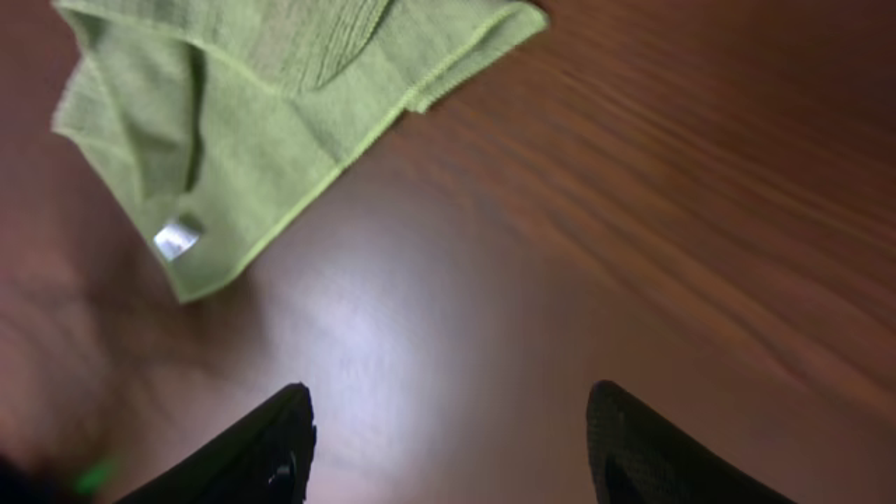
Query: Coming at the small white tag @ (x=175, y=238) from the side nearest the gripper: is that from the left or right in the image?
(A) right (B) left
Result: (A) right
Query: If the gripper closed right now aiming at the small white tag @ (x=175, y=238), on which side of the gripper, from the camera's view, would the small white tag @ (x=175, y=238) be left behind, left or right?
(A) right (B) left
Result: (B) left
